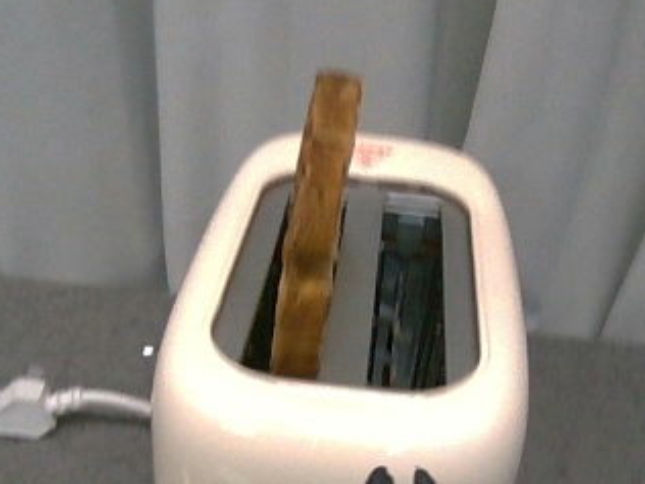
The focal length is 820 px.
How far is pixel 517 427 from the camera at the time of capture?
0.864ft

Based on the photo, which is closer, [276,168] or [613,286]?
[276,168]

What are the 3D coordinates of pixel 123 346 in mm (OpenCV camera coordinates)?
(-131, 69, 533)

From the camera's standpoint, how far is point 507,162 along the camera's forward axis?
0.51 metres

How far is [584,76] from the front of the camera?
48.5 cm

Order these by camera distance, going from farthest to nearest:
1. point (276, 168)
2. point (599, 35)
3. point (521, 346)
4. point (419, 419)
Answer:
point (599, 35) → point (276, 168) → point (521, 346) → point (419, 419)

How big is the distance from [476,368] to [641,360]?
0.34 meters

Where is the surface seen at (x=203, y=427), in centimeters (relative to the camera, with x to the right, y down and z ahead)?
(-3.7, 5.8, 24.9)

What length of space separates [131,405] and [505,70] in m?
0.28

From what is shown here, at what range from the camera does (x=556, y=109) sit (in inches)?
19.44

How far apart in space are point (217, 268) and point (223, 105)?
0.23 metres

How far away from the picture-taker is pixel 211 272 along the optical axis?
306mm

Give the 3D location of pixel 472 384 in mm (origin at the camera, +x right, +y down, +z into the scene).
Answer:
(47, 45, 254)

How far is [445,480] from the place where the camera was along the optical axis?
9.75 inches

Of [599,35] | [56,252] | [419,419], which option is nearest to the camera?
[419,419]

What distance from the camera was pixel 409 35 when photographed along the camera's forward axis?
488mm

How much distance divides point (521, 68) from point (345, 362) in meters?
0.27

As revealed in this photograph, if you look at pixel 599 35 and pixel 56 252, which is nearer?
pixel 599 35

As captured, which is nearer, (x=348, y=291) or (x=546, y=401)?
(x=348, y=291)

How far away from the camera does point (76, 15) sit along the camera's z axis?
0.51 metres

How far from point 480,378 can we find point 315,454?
59 millimetres

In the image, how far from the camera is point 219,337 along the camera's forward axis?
0.27 metres

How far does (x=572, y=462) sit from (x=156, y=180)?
0.33 metres
